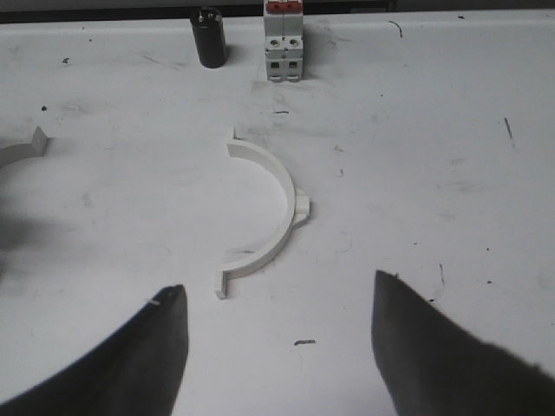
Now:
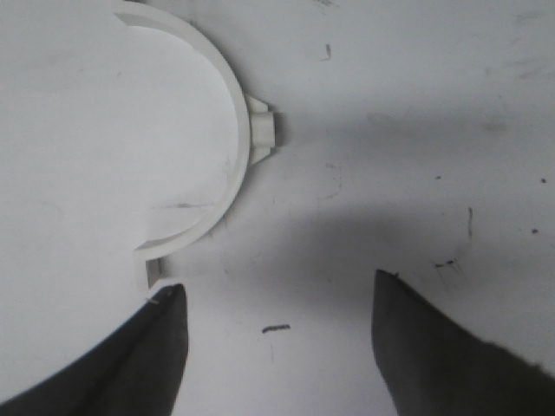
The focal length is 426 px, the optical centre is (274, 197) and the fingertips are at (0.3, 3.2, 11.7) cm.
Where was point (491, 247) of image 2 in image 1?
[459, 291]
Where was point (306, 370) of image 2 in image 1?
[327, 379]
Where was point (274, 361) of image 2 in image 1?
[302, 369]
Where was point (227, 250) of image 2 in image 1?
[273, 282]
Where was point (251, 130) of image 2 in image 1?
[295, 204]
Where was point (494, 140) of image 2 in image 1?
[449, 223]
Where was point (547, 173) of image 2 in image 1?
[489, 245]
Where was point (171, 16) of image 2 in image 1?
[257, 146]
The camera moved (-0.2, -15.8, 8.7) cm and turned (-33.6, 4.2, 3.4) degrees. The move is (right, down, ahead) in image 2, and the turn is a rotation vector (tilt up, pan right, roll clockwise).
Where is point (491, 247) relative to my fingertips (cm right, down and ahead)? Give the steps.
Match in image 1: (459, 291)
Lens distortion: small
With the camera's turn undone = (459, 291) rotated by (33.6, -4.2, -3.4) degrees = (429, 22)
Disparity in y = 22 - 247 = -225 px
Pixels from centre = 22 - 197 = -175 px
Depth = (focal length * move down - pixels from centre * move ahead) / disparity = (426 * (-15.8) - (-175) * 8.7) / (-225) = (-6730.8 - (-1522.5)) / (-225) = -5208.3 / (-225) = 23.1 cm
Right of the camera = (x - centre x) * depth / focal length = (491 - 274) * 23.1 / 426 = 11.8 cm
Down from the camera = (y - centre y) * depth / focal length = (247 - 197) * 23.1 / 426 = 2.7 cm
Offset = (right, down, depth) - fingertips = (11.8, 2.7, 23.1) - (0.3, 3.2, 11.7) = (11.5, -0.5, 11.4) cm
If I closed now, would that point be between the fingertips? no
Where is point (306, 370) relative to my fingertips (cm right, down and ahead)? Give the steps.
Match in image 1: (327, 379)
Lens distortion: small
With the camera's turn undone = (327, 379) rotated by (33.6, -4.2, -3.4) degrees = (295, 116)
Disparity in y = 116 - 370 = -254 px
Pixels from centre = 116 - 197 = -81 px
Depth = (focal length * move down - pixels from centre * move ahead) / disparity = (426 * (-15.8) - (-81) * 8.7) / (-254) = (-6730.8 - (-704.7)) / (-254) = -6026.1 / (-254) = 23.7 cm
Right of the camera = (x - centre x) * depth / focal length = (306 - 274) * 23.7 / 426 = 1.8 cm
Down from the camera = (y - centre y) * depth / focal length = (370 - 197) * 23.7 / 426 = 9.6 cm
Offset = (right, down, depth) - fingertips = (1.8, 9.6, 23.7) - (0.3, 3.2, 11.7) = (1.5, 6.4, 12.0) cm
If I closed now, would that point be between the fingertips? no
